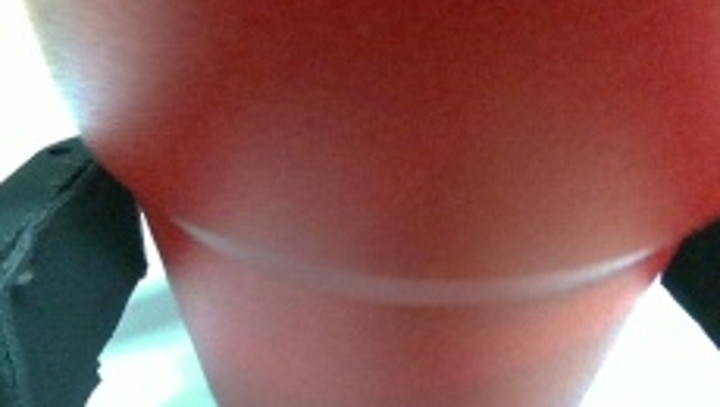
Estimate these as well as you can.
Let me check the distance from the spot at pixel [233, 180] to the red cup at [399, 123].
1.6 cm
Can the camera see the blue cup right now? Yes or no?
no
